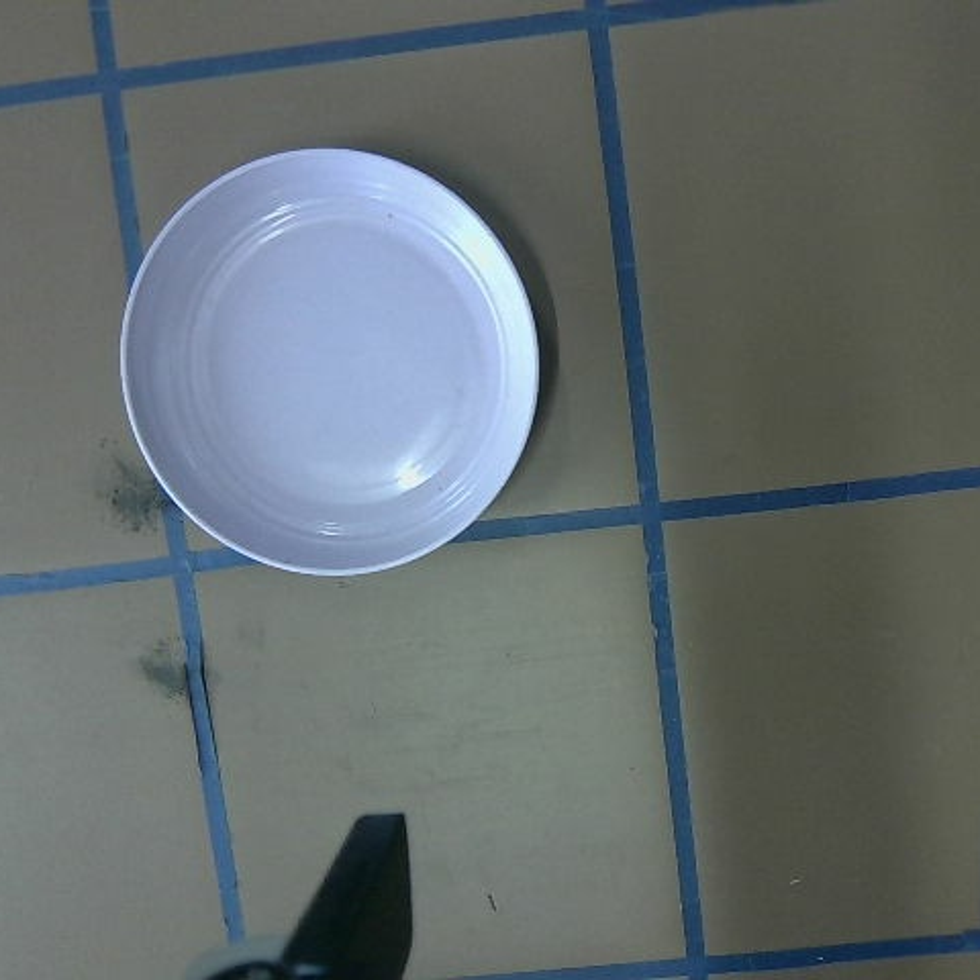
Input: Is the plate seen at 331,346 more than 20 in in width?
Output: no
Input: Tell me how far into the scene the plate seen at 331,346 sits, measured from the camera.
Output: 18.4 in
